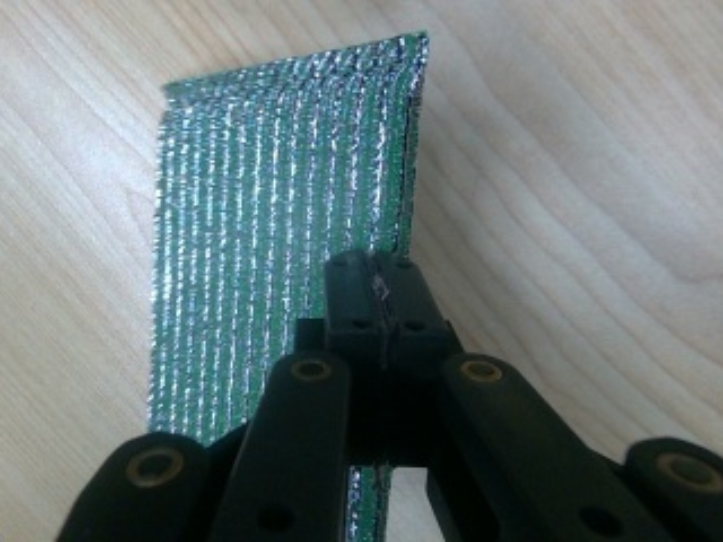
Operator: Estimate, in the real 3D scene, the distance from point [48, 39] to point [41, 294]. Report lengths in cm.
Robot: 9 cm.
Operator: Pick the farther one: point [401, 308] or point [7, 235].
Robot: Point [7, 235].
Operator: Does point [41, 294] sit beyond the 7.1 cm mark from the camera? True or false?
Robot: True.
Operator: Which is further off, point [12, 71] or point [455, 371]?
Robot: Point [12, 71].
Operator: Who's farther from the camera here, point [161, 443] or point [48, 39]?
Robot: Point [48, 39].
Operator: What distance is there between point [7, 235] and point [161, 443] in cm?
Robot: 15 cm.
